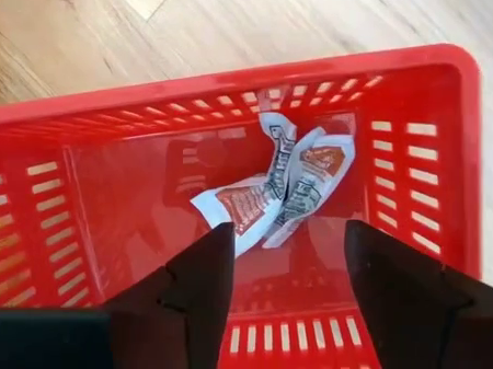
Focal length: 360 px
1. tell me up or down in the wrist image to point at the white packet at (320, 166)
up
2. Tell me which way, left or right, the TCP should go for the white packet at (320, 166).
right
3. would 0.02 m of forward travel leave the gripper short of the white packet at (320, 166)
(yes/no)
Yes
